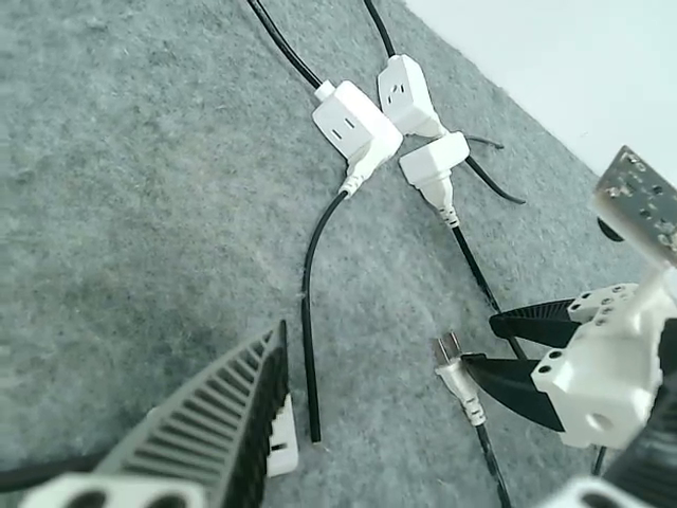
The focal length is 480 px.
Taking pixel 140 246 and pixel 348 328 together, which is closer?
pixel 140 246

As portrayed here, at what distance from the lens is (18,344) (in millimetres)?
145

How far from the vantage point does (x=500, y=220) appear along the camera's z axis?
0.40 metres

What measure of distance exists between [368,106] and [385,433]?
17.7cm

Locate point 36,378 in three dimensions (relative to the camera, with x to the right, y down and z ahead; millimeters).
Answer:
(-91, 37, 145)

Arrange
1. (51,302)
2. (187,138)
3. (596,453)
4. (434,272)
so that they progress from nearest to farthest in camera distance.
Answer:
(51,302) < (187,138) < (434,272) < (596,453)

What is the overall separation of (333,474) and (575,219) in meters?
0.44

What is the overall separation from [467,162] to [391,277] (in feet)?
0.53

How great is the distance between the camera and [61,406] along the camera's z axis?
0.15 metres

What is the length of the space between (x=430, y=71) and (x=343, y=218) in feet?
0.72

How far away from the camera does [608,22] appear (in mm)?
456

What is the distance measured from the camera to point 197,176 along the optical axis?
0.21 m

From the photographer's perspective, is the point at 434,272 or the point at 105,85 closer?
the point at 105,85

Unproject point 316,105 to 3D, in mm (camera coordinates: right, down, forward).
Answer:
(-12, -92, 293)

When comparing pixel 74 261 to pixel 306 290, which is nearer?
pixel 74 261

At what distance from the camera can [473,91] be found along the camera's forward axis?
0.47 metres

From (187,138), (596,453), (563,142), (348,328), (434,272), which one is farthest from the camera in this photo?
(563,142)

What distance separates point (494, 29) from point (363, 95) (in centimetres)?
26.2

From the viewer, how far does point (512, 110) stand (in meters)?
0.52

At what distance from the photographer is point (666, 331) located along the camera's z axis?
0.18 meters

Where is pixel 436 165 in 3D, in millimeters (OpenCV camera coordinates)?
(65, -58, 312)

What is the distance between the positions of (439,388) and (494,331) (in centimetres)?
6.5

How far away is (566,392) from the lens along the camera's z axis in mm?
201
